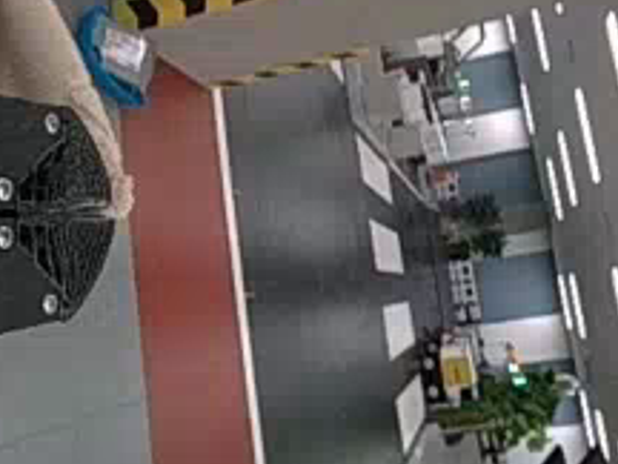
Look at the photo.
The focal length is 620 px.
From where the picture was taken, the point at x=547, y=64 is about 9.8 metres away.
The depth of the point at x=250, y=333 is 3.1 metres.
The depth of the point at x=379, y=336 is 6.1 metres.
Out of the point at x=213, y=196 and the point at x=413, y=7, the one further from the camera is the point at x=213, y=196.
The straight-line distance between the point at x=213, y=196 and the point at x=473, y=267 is 11.8 metres.
